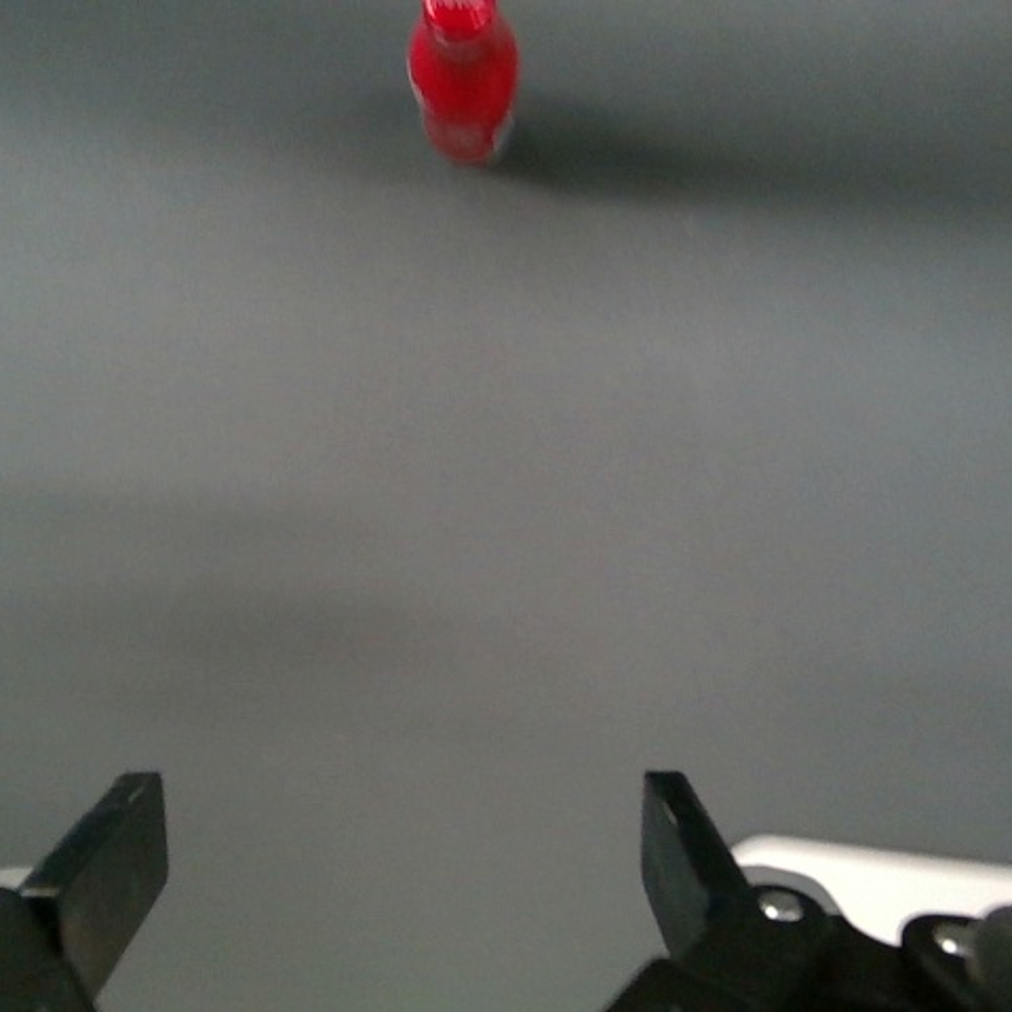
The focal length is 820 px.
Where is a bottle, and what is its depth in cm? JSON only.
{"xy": [462, 51], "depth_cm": 33.2}
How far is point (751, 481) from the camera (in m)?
0.513
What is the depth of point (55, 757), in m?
0.567
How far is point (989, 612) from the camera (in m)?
0.525
